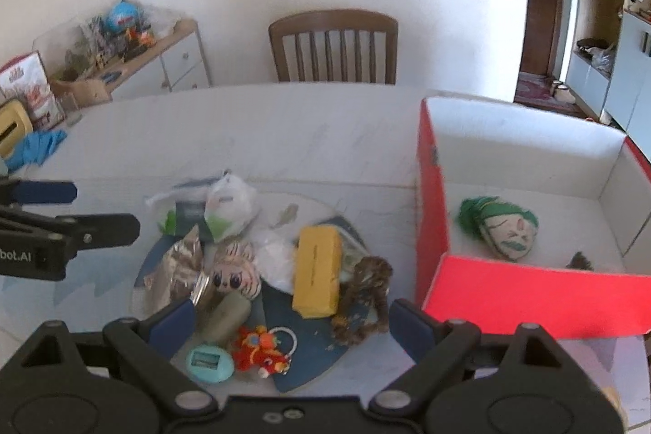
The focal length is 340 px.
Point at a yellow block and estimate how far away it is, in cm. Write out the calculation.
Position in the image: (318, 273)
Endpoints: (295, 270), (338, 273)
Size in pixels = sqrt((338 - 295)^2 + (273 - 270)^2) = 43 px
True size ≈ 3.5 cm
Depth = focal length * true size / size in pixels = 340 * 3.5 / 43 = 27.7 cm
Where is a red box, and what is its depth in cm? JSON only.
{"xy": [543, 300], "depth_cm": 18.4}
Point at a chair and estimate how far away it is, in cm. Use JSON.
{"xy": [333, 22], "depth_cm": 101.4}
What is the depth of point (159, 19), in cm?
103.8
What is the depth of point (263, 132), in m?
0.504
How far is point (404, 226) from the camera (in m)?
0.344
